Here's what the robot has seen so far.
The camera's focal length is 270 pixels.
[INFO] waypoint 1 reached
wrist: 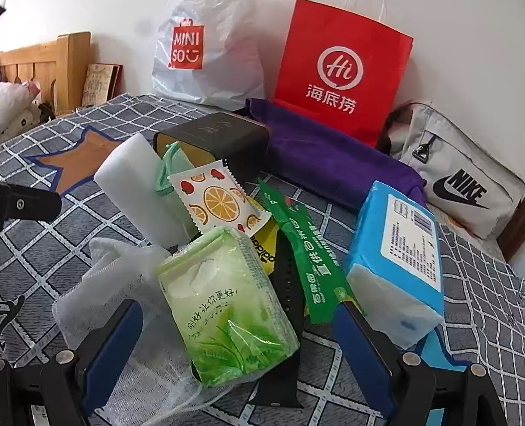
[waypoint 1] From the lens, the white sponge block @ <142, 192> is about 16 cm away.
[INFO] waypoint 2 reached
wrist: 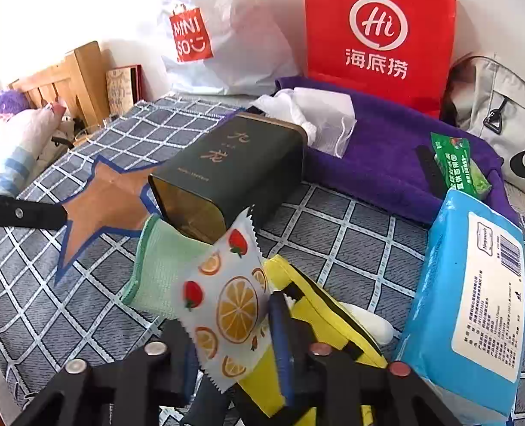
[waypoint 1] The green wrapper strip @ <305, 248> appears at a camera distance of 18 cm.
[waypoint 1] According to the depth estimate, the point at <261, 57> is 56 cm from the camera.
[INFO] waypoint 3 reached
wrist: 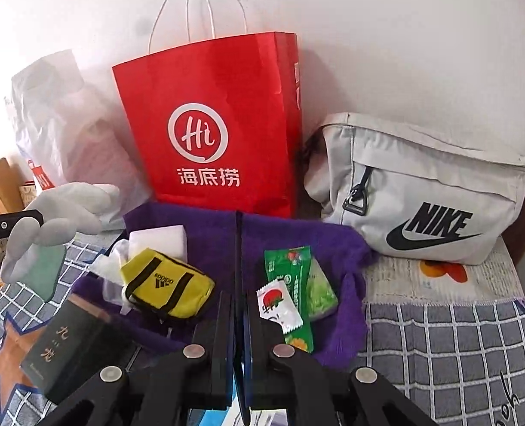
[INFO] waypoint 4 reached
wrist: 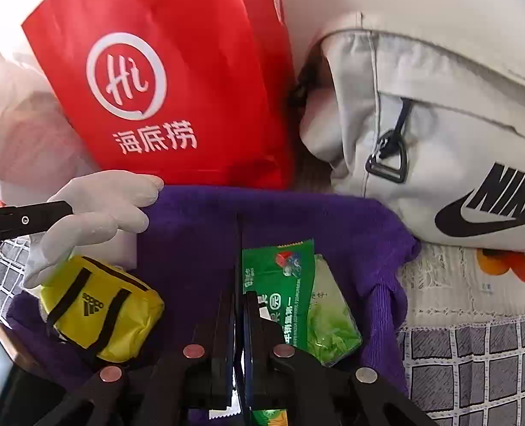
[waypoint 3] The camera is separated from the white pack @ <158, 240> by 34 cm.
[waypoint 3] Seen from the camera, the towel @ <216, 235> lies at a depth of 38 cm.
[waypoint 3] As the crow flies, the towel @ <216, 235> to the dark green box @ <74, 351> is 25 cm.
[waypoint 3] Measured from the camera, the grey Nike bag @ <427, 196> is 28 cm away.
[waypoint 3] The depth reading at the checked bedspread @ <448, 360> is 21 cm.
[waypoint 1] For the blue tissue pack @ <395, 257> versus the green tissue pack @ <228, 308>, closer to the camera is the green tissue pack.
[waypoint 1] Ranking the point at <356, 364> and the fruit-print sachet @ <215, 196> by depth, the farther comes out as the fruit-print sachet @ <215, 196>.
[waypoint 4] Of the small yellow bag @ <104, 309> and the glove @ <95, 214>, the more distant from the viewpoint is the small yellow bag.
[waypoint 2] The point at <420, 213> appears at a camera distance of 21 cm.
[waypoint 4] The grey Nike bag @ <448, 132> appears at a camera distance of 15 cm.
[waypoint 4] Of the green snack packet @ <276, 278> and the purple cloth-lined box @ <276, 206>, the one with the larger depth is the purple cloth-lined box.
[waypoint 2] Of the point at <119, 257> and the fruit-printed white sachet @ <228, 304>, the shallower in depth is the fruit-printed white sachet @ <228, 304>.
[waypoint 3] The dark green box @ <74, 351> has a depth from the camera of 18 cm.
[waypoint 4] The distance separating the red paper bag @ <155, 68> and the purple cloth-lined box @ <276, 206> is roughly 15 cm.
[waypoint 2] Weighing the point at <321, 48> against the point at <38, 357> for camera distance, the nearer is the point at <38, 357>.
